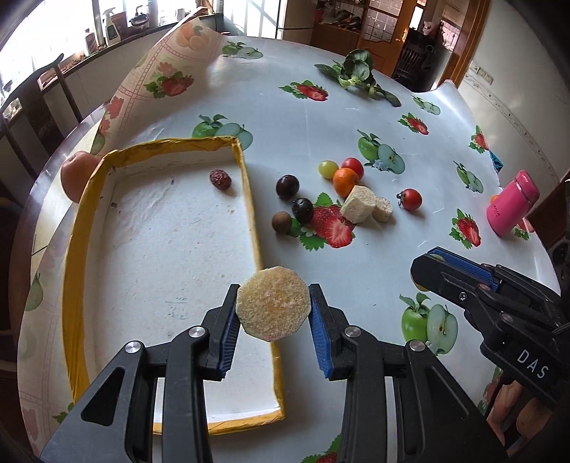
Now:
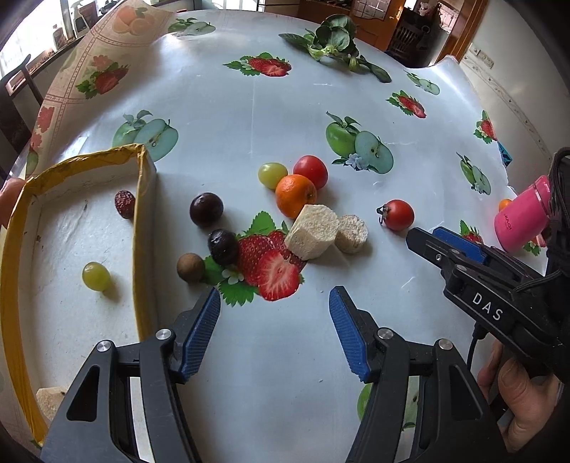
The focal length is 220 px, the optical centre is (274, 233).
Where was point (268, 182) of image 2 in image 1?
[325, 173]
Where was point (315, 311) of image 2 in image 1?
[364, 256]
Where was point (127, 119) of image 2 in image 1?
[204, 119]
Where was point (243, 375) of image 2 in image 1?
hidden
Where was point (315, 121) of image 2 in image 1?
[349, 135]
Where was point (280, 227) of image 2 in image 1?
[335, 203]
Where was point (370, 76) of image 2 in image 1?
[385, 101]
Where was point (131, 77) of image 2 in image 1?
[196, 86]
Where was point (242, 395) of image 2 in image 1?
hidden
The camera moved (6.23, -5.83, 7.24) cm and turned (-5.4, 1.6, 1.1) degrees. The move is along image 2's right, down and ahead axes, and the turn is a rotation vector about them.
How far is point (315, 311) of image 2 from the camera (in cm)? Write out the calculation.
Same point in image 1: (364, 256)
Lens distortion: too large to triangulate
Depth by eye ≈ 15.9 cm
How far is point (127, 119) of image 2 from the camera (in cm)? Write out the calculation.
Same point in image 1: (204, 119)
Lens distortion: too large to triangulate
Depth by eye ≈ 20.1 cm
